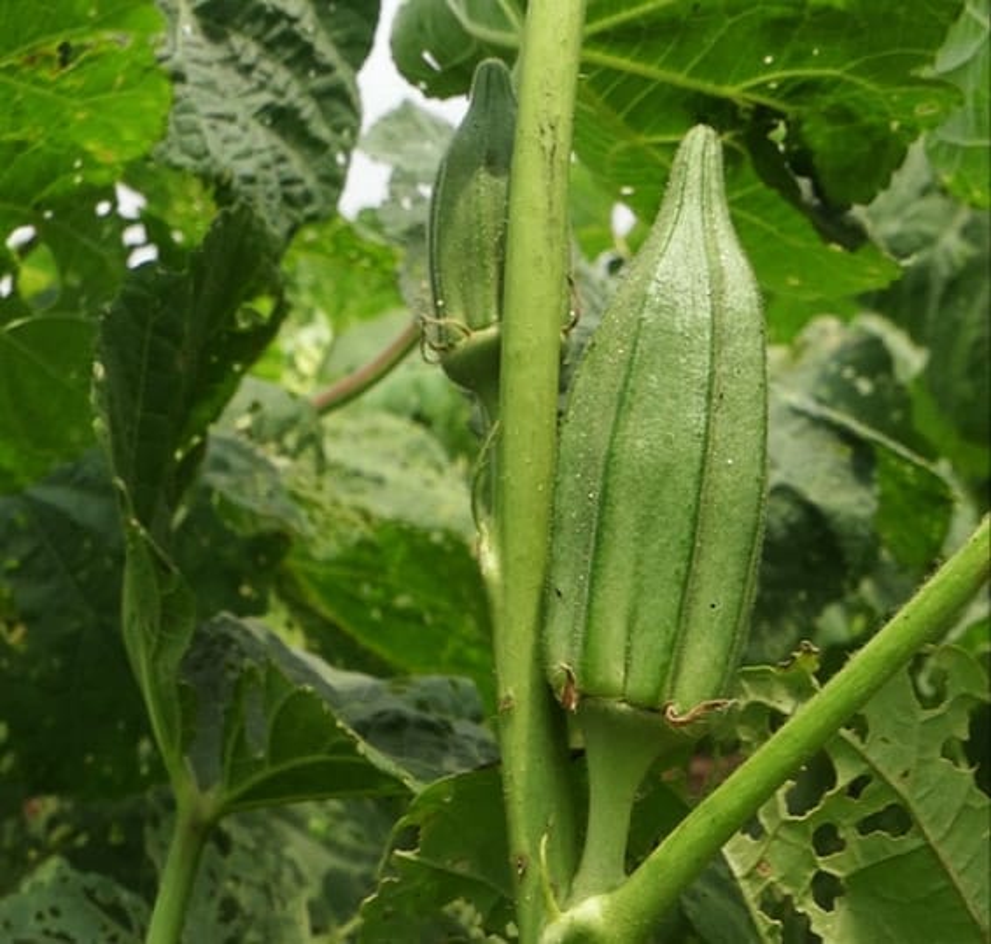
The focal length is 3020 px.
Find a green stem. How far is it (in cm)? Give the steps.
Location: (613, 787)
Endpoints: (596, 894), (625, 706)
Apparent size = √((625 - 596)² + (894 - 706)²) = 190 px
Actual size ≈ 2.9 cm
Depth = focal length · actual size / apparent size = 3020 · 2.9 / 190 = 46.1 cm
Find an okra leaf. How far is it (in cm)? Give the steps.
Location: (168, 428)
Endpoints: (174, 769), (226, 212)
Apparent size = √((226 - 174)² + (769 - 212)²) = 559 px
Actual size ≈ 10.5 cm
Depth = focal length · actual size / apparent size = 3020 · 10.5 / 559 = 56.7 cm
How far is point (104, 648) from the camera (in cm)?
63.6
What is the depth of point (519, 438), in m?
0.481
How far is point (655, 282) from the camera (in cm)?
48.7
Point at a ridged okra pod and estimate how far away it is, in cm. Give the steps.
Location: (660, 500)
Endpoints: (603, 888), (708, 132)
Apparent size = √((708 - 603)² + (888 - 132)²) = 763 px
Actual size ≈ 12.0 cm
Depth = focal length · actual size / apparent size = 3020 · 12.0 / 763 = 47.5 cm
